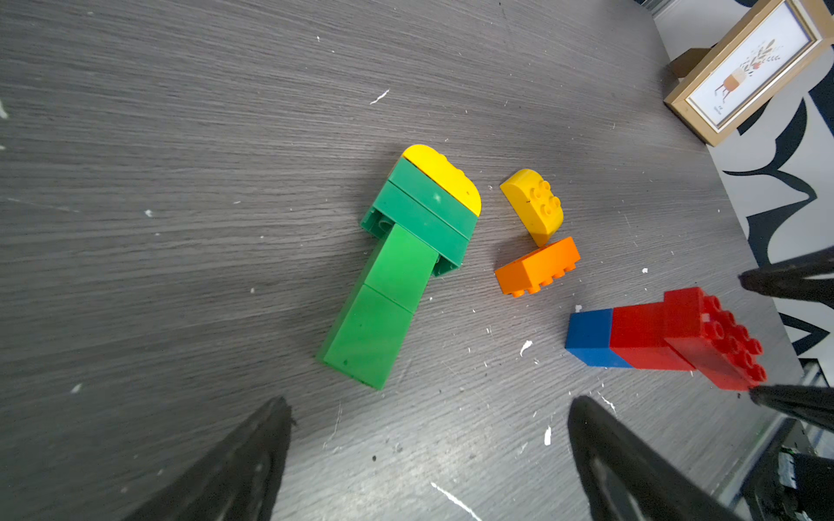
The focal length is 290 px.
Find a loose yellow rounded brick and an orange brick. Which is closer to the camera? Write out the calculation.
Loose yellow rounded brick: pixel (535, 204), depth: about 24.3 cm
Orange brick: pixel (536, 265), depth: about 20.7 cm
Compare the depths: 20.7 < 24.3
Closer to the camera: orange brick
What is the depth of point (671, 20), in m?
0.64
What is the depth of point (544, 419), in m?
0.21
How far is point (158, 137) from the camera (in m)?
0.15
